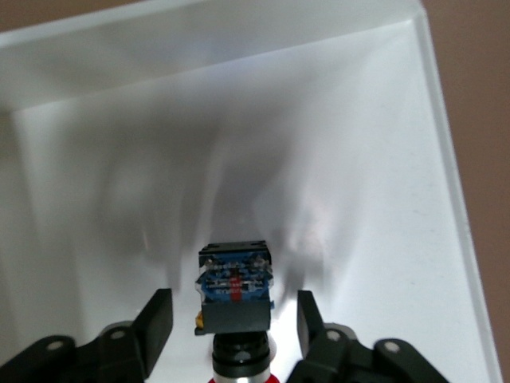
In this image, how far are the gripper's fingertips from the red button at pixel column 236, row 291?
2.7 centimeters away.
